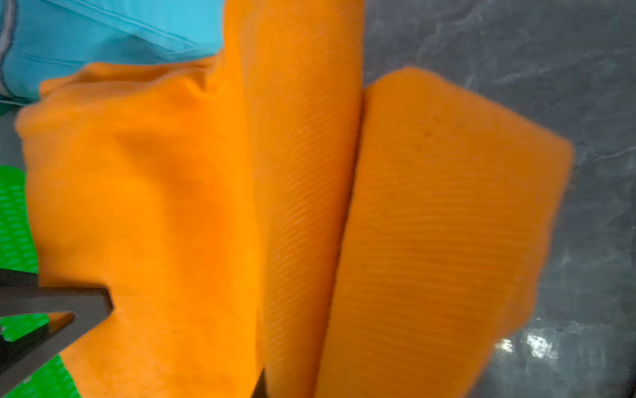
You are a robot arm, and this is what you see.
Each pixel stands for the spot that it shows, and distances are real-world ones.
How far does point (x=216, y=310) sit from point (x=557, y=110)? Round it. 17 cm
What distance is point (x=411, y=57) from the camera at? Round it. 13 cm
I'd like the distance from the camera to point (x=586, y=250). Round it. 11 cm
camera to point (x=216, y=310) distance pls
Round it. 14 cm
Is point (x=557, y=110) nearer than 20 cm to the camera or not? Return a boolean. true
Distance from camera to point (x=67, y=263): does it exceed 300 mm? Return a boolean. false
